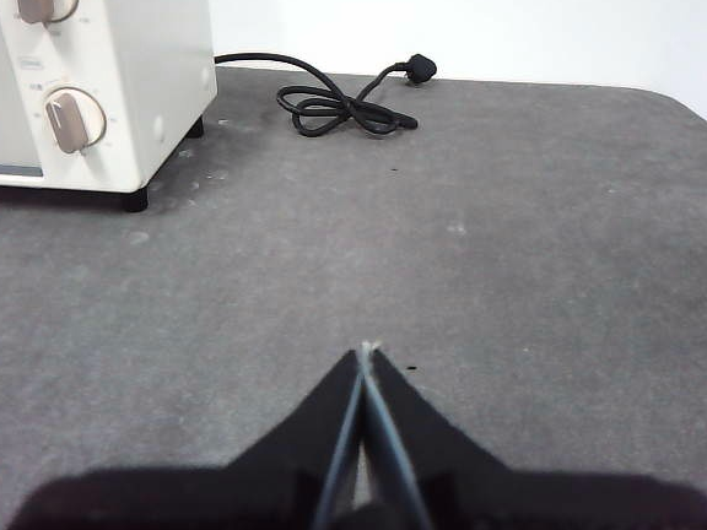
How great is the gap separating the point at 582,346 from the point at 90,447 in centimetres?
25.2

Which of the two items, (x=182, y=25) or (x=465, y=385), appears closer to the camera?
(x=465, y=385)

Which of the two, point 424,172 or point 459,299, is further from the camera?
point 424,172

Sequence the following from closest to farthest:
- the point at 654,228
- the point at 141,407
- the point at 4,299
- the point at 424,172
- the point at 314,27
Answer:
the point at 141,407, the point at 4,299, the point at 654,228, the point at 424,172, the point at 314,27

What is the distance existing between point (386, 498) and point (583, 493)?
4.7cm

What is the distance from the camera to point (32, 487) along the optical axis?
0.227 meters

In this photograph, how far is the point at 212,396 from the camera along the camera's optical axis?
269 mm

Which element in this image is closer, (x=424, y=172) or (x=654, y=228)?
(x=654, y=228)

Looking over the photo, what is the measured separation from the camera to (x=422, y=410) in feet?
0.319

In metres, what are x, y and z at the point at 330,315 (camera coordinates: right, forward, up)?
(-0.013, 0.321, -0.030)

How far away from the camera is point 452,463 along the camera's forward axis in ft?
0.263

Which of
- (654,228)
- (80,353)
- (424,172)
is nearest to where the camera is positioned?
(80,353)

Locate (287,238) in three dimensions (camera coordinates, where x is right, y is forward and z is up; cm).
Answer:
(-4.6, 38.7, 1.8)

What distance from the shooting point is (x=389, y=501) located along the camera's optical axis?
0.093 m

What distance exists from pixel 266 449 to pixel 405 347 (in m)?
0.224

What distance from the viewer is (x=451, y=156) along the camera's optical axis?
0.515 metres

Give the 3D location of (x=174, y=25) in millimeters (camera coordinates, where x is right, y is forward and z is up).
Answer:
(-129, 403, 174)

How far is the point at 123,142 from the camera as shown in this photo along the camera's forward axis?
35.1 cm

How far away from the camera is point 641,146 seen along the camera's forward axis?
1.816 feet

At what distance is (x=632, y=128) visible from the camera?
0.594m

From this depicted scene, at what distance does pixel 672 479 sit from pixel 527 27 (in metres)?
0.568

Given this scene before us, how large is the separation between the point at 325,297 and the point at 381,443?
23.8 centimetres

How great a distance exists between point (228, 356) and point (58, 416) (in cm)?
8.0
